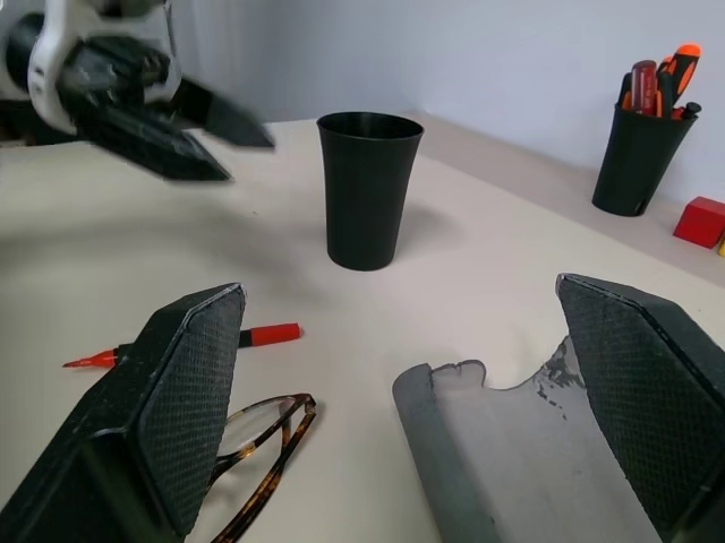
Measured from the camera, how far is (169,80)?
0.271m

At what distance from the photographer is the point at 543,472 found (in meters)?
0.225

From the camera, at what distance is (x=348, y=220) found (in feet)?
1.173

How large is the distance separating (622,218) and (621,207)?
0.053 feet

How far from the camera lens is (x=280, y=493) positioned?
207 millimetres

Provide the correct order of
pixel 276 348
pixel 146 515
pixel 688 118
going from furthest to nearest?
1. pixel 688 118
2. pixel 276 348
3. pixel 146 515

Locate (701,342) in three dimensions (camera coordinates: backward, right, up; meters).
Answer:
(-0.066, 0.052, -0.011)

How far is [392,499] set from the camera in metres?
0.209

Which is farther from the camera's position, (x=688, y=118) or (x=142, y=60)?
(x=688, y=118)

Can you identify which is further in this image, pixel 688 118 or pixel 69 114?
pixel 688 118

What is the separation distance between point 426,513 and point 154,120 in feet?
0.756

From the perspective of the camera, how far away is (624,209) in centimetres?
53.6

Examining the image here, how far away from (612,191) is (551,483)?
0.428 meters

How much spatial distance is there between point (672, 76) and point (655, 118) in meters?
0.060

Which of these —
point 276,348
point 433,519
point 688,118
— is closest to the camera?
point 433,519

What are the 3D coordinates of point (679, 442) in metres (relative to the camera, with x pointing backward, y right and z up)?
(-0.063, 0.046, -0.025)

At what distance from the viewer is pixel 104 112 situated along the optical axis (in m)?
0.223

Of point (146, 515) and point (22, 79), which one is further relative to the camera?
point (22, 79)

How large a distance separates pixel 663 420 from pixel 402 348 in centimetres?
23.9

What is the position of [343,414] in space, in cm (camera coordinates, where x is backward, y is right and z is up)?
(-25.2, -0.9, -8.2)

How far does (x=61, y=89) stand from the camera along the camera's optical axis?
0.226 meters

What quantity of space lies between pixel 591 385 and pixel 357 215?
279 mm

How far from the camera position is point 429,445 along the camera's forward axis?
0.707ft
